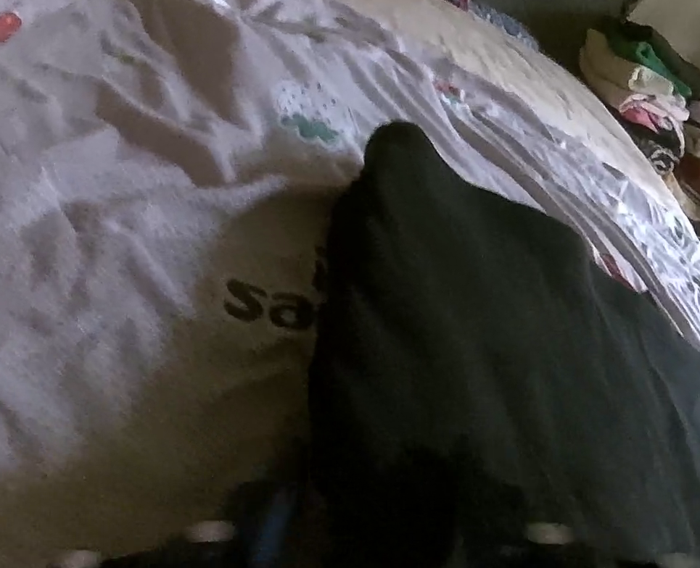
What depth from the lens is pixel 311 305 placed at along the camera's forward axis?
17.3 cm

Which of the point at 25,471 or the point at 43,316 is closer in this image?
the point at 25,471

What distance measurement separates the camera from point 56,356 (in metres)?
0.12

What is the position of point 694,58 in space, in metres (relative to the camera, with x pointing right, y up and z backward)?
(1.811, 1.321, -1.659)

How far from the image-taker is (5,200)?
0.451ft

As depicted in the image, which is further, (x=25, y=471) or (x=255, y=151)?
(x=255, y=151)

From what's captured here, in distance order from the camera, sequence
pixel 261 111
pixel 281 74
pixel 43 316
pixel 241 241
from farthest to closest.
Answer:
pixel 281 74
pixel 261 111
pixel 241 241
pixel 43 316

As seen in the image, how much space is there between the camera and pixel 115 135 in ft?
0.62

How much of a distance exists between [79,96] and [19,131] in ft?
0.16

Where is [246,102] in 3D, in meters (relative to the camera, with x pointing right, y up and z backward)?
(-0.060, 0.106, -0.240)

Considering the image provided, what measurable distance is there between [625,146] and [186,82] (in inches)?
45.22

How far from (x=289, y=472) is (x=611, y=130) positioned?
1278 millimetres

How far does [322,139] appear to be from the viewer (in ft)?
0.81

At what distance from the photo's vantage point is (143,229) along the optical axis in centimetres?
15.5

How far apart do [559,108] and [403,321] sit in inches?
35.64

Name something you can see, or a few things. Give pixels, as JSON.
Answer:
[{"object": "probably folded black garment", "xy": [509, 329]}]

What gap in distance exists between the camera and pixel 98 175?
164 millimetres

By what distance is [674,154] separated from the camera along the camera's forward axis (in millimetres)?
1336
